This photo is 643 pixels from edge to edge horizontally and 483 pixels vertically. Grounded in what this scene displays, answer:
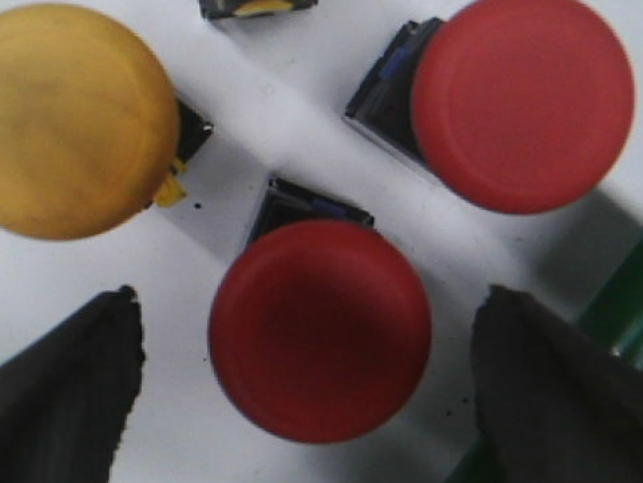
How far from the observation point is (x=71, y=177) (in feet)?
0.339

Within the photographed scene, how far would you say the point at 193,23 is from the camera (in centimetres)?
17.2

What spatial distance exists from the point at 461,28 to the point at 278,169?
0.273 feet

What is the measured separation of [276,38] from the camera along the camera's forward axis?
17.5 centimetres

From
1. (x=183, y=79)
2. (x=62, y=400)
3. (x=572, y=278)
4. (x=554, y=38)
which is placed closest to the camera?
(x=62, y=400)

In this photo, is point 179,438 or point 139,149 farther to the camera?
point 179,438

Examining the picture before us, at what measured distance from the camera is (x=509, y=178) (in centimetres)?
11.2

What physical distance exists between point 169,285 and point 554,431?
116 mm

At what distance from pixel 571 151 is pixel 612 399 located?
0.151 feet

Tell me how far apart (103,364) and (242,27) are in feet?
0.344

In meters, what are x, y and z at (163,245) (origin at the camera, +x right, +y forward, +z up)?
(-0.044, 0.182, -0.001)

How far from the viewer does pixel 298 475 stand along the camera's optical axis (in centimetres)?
19.7

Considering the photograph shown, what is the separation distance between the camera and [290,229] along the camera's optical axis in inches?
4.40

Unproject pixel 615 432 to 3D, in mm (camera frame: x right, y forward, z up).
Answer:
(34, 80, -22)

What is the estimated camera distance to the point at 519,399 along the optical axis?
108mm

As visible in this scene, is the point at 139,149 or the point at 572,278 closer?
the point at 139,149

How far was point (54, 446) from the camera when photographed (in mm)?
85

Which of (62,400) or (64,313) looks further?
(64,313)

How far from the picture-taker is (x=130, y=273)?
18.2 cm

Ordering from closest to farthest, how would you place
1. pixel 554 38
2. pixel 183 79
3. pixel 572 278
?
pixel 554 38
pixel 183 79
pixel 572 278

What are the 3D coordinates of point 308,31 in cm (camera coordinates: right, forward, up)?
(-0.4, 17.6, 5.8)

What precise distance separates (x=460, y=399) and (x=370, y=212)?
62 millimetres
